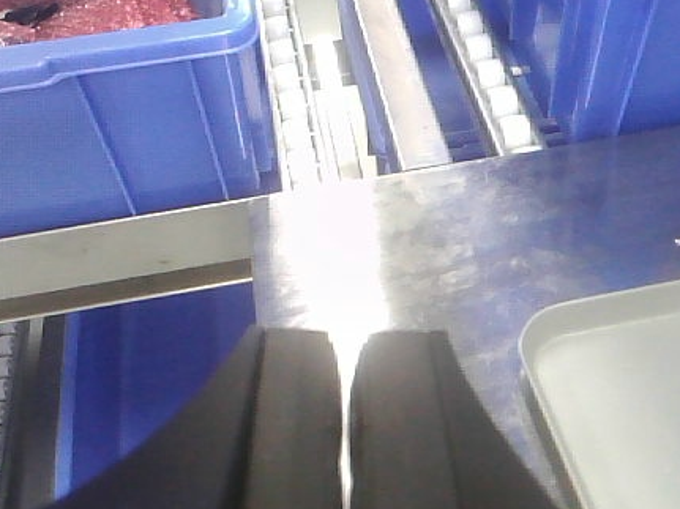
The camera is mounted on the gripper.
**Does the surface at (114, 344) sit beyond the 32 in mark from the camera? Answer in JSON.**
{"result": true}

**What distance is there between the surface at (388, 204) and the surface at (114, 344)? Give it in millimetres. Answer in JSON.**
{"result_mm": 666}

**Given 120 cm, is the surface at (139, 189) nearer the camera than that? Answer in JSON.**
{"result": true}

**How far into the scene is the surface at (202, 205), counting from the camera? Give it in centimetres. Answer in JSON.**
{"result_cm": 54.6}

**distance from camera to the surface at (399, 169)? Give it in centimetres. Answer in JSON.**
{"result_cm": 53.8}

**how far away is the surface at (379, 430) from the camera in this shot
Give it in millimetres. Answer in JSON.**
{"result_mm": 96}

